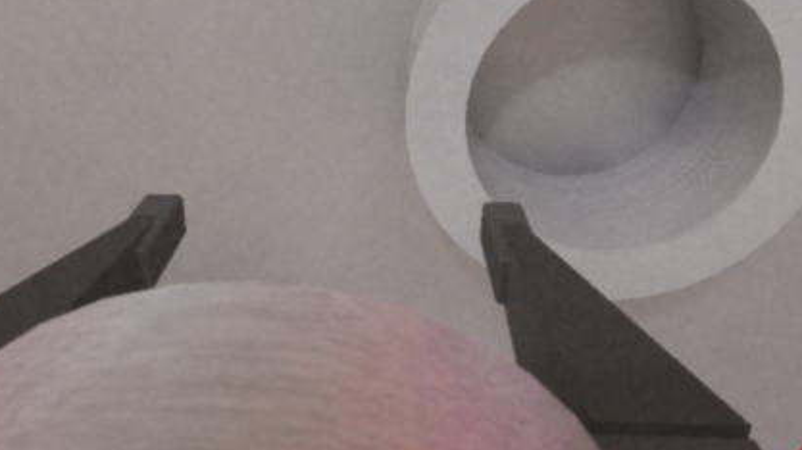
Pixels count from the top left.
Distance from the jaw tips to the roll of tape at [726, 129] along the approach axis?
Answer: About 0.057 m.
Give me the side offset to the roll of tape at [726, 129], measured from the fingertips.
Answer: 0.105 m right.
